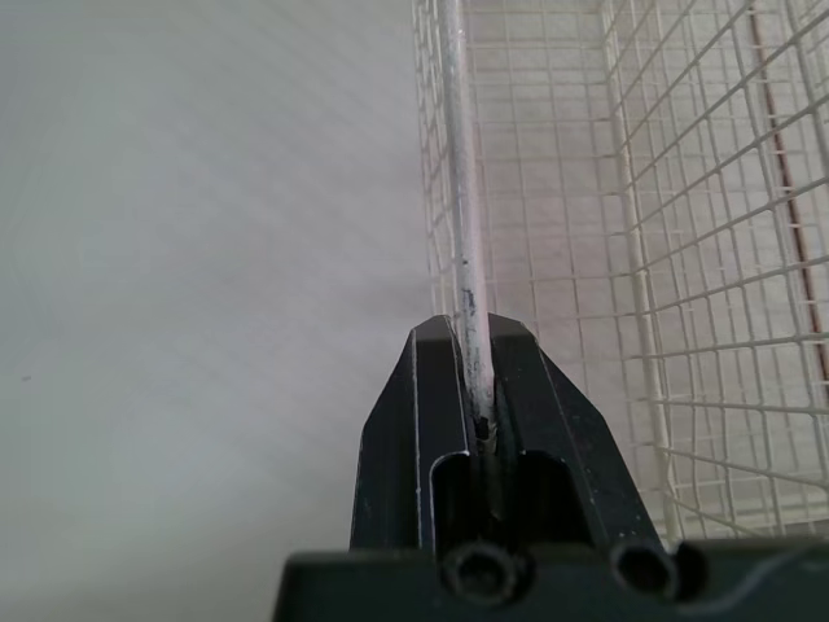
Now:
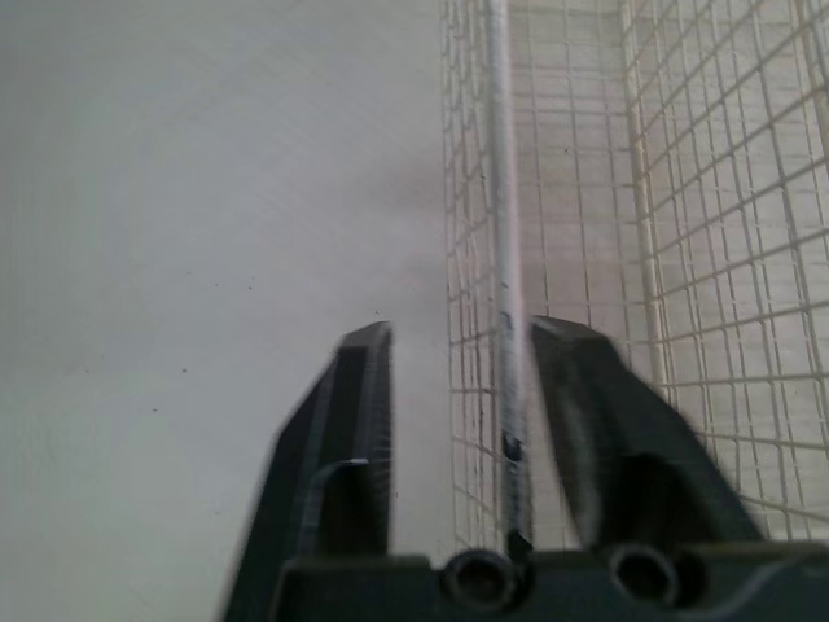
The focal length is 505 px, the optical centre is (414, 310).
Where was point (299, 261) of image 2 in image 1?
[133, 256]
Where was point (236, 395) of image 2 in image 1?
[66, 397]
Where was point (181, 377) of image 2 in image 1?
[9, 381]
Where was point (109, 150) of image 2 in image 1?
out of view
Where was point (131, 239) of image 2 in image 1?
out of view
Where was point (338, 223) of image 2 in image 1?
[173, 215]
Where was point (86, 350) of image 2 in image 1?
out of view
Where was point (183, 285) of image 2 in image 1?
[10, 286]
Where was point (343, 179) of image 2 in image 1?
[179, 168]
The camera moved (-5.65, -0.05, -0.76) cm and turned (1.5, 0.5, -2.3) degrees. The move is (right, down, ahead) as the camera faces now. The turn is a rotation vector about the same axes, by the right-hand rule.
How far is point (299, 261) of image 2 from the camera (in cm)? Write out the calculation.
Match in image 1: (133, 256)
Lens distortion: small
Corrected for the turn = (133, 256) rotated by (-1.5, -0.5, 2.3) degrees = (130, 258)
Shift in x = 130 − 299 = -169 px
Pixels from centre = 130 − 414 = -284 px
Depth = (focal length × move right − pixels from centre × move ahead) ÷ shift = (505 × (-5.65) − (-284) × (-0.76)) ÷ (-169) = (-2853.25 − 215.84) ÷ (-169) = -3069.09 ÷ (-169) = 18.2 cm
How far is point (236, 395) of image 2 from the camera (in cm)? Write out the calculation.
Match in image 1: (66, 397)
Lens distortion: small
Corrected for the turn = (66, 397) rotated by (-1.5, -0.5, 2.3) degrees = (54, 397)
Shift in x = 54 − 236 = -182 px
Pixels from centre = 54 − 414 = -360 px
Depth = (focal length × move right − pixels from centre × move ahead) ÷ shift = (505 × (-5.65) − (-360) × (-0.76)) ÷ (-182) = (-2853.25 − 273.6) ÷ (-182) = -3126.85 ÷ (-182) = 17.2 cm
